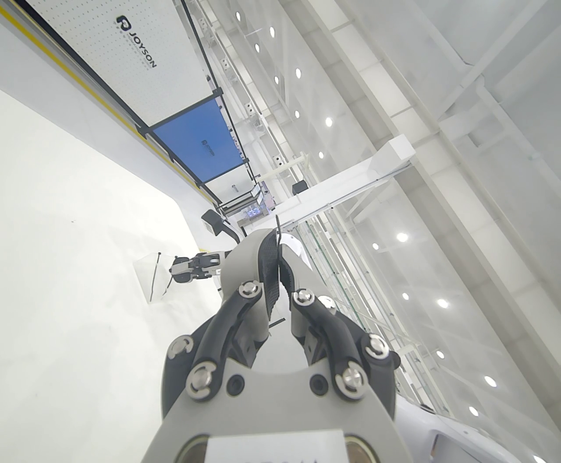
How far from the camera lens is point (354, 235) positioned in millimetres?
5362

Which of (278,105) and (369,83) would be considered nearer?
(369,83)

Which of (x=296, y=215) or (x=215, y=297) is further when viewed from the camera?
(x=296, y=215)

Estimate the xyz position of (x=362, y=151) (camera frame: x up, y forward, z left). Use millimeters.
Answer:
(1825, 3812, -1629)

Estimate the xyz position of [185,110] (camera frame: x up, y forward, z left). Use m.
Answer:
(1.488, 2.170, 1.029)

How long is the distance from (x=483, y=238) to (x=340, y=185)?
2.005m

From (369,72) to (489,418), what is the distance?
6.398m

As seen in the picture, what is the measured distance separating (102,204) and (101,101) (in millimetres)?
2026

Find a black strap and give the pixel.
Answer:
(277, 224)

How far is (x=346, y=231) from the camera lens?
5.408m

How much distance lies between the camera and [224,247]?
304.4 cm

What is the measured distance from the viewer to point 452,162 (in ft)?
8.622

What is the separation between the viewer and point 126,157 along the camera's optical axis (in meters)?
1.654

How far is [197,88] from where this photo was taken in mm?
2038

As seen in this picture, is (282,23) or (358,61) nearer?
(358,61)

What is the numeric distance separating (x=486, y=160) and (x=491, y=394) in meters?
3.920

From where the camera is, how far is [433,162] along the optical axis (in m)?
2.680

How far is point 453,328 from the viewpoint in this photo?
3.570 m
